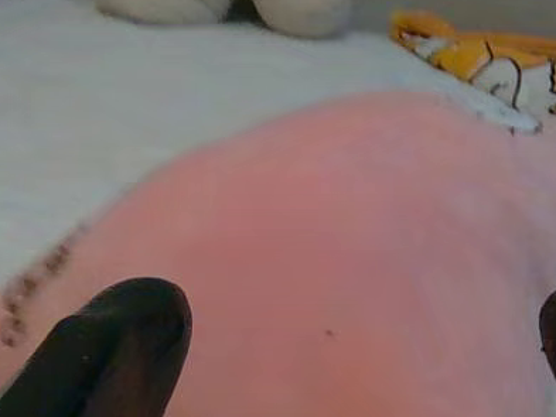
[request] In the actual world, the spot at pixel column 239, row 252 is how far from the spot at pixel column 320, row 224?
[reply] They're about 33 mm apart.
[request] Now determine: the spot at pixel column 320, row 224 or the spot at pixel column 507, row 88, which is farther from the camera?
[reply] The spot at pixel column 507, row 88 is more distant.
[request] I'd like the distance from the camera to the spot at pixel column 239, row 252.
[reply] It's about 213 mm away.
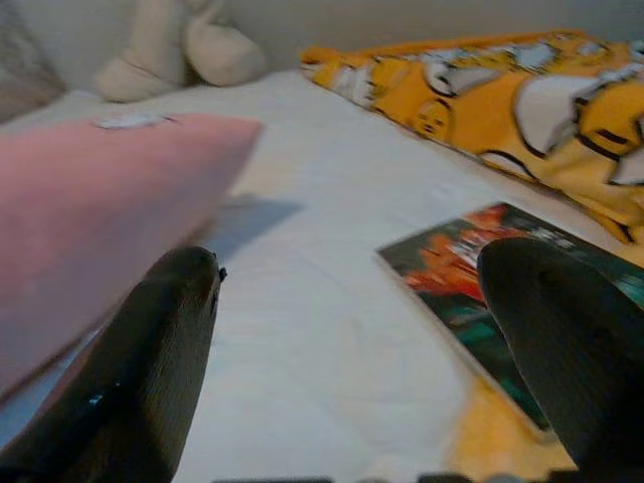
[request] In the actual world, the spot at pixel column 245, row 66 is how far from the spot at pixel column 557, row 409?
[reply] They're about 1106 mm apart.
[request] Now determine: the spot at pixel column 141, row 18 or the spot at pixel column 187, row 152, which is farther from the camera?
[reply] The spot at pixel column 141, row 18 is more distant.
[request] I'd like the distance from the camera to the spot at pixel column 364, row 318.
[reply] It's about 310 mm away.
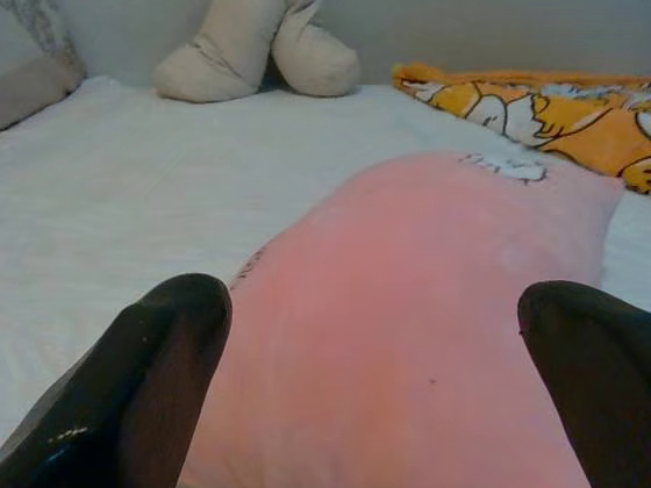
[request] In the actual world, the spot at pixel column 603, row 320 is how far from the spot at pixel column 514, row 213?
[reply] They're about 245 mm apart.
[request] Now determine: the spot at pixel column 443, row 424 or the spot at pixel column 603, row 320, which is farther from the camera?
[reply] The spot at pixel column 443, row 424 is more distant.
[request] I'd like the distance from the camera to the spot at pixel column 395, row 206.
[reply] It's about 298 mm away.
